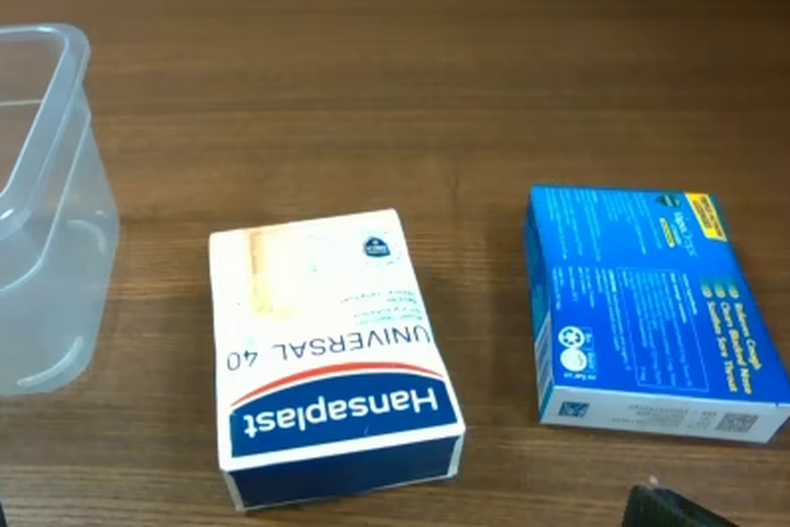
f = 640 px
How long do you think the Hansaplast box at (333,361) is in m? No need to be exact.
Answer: Around 0.11 meters
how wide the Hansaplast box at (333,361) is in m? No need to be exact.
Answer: Around 0.08 meters
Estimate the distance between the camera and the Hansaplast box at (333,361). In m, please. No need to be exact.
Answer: Around 0.22 meters
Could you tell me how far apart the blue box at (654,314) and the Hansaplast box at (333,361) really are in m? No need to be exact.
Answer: Around 0.12 meters
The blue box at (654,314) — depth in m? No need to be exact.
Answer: Around 0.24 meters
